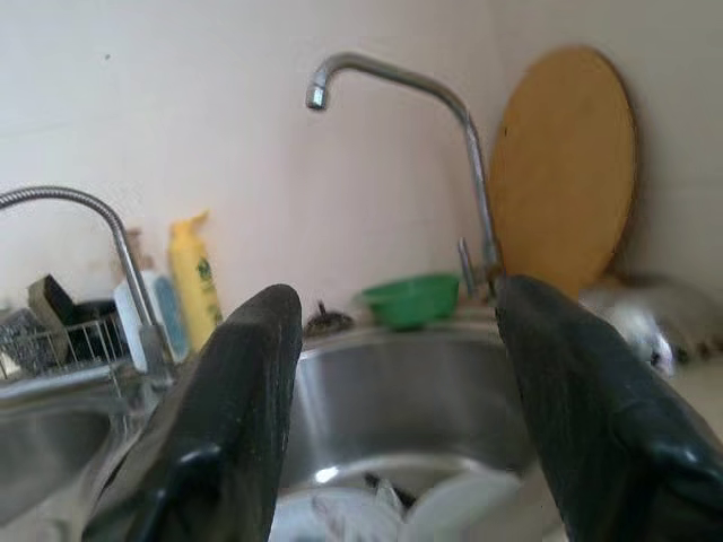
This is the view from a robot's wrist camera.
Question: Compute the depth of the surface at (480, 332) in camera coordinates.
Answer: ~49.8 cm

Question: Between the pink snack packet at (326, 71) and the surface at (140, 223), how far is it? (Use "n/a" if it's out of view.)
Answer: n/a

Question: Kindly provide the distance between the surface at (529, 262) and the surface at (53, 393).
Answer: ~59.8 cm

